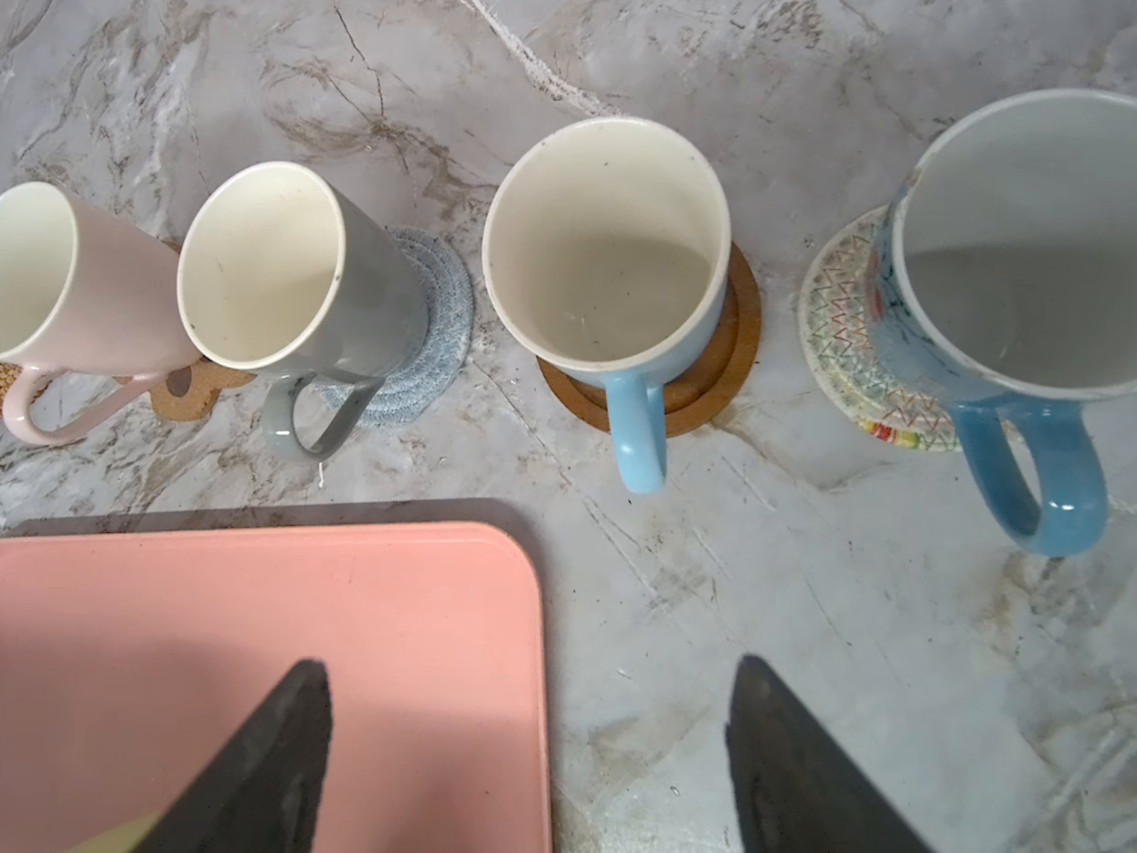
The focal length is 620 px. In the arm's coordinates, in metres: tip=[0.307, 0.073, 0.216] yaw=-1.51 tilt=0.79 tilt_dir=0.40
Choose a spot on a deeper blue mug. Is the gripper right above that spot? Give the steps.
Deeper blue mug: at (1071, 251)
Spot straight below the gripper: (661, 581)
Gap right in the image ≈ 0.151 m
Gap up in the image ≈ 0.108 m
Image right, in the arm's axes = (cos(yaw), sin(yaw)) = (cos(-1.51), sin(-1.51)) = (0.061, -0.998)
Image up, in the arm's axes = (-sin(yaw), cos(yaw)) = (0.998, 0.061)
Move = gap right × image right + gap up × image up = 0.151 × (0.061, -0.998) + 0.108 × (0.998, 0.061) = (0.117, -0.144) m
Goal = tip + move = (0.307, 0.073) + (0.117, -0.144) = (0.424, -0.071) m
Distance to move = √(0.117² + (-0.144)²) = 0.186 m
Lined up (within 0.02 m)? 0.186 ≥ 0.02, so no
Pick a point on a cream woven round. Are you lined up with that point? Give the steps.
Cream woven round: at (843, 320)
Spot straight below the gripper: (661, 581)
Gap right in the image ≈ 0.087 m
Gap up in the image ≈ 0.105 m
Image right, in the arm's axes = (cos(yaw), sin(yaw)) = (cos(-1.51), sin(-1.51)) = (0.061, -0.998)
Image up, in the arm's axes = (-sin(yaw), cos(yaw)) = (0.998, 0.061)
Move = gap right × image right + gap up × image up = 0.087 × (0.061, -0.998) + 0.105 × (0.998, 0.061) = (0.110, -0.080) m
Goal = tip + move = (0.307, 0.073) + (0.110, -0.080) = (0.417, -0.007) m
Distance to move = √(0.110² + (-0.080)²) = 0.136 m
Lined up (within 0.02 m)? 0.136 ≥ 0.02, so no
